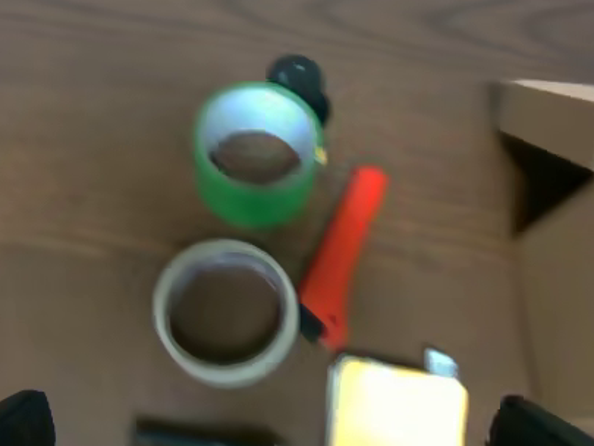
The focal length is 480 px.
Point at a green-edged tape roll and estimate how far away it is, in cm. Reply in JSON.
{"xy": [254, 106], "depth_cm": 34.3}
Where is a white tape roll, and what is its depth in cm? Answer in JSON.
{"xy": [217, 253], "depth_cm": 32.6}
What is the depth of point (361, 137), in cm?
39.2
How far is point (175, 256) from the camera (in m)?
0.344
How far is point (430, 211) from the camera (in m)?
0.379
